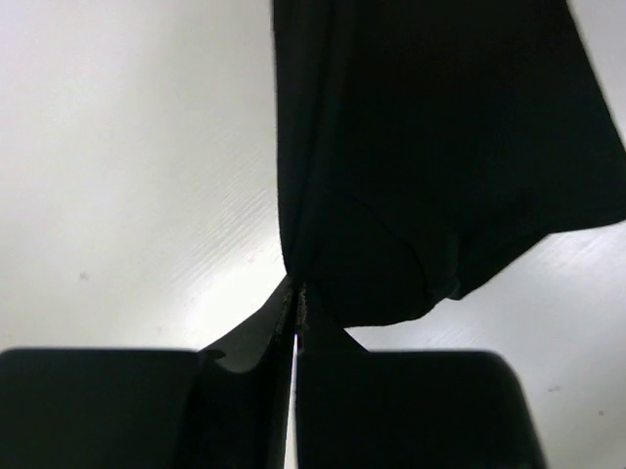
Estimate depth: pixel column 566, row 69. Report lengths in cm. 29.1 centimeters
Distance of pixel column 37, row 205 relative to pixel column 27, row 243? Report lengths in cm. 3.5 centimeters
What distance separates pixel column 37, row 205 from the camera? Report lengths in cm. 33.5 centimeters
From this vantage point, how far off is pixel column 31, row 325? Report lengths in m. 0.341 meters
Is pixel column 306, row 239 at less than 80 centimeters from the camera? Yes
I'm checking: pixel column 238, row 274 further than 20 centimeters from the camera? Yes
